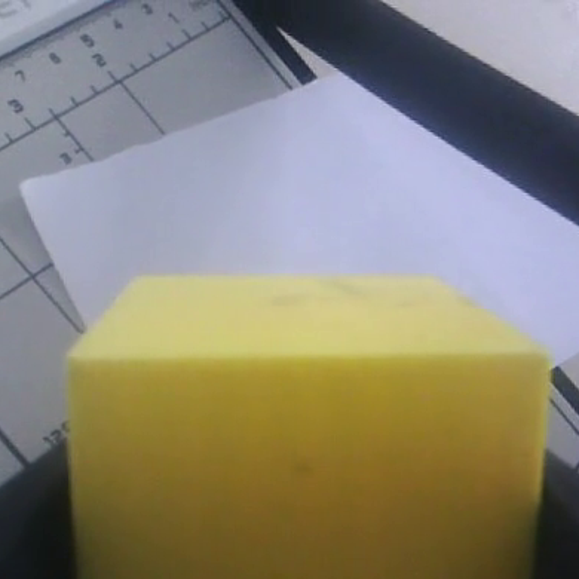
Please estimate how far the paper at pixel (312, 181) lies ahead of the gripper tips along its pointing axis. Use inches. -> 4.1
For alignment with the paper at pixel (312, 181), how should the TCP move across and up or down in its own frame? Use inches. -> 0.1 to the left, 1.5 up
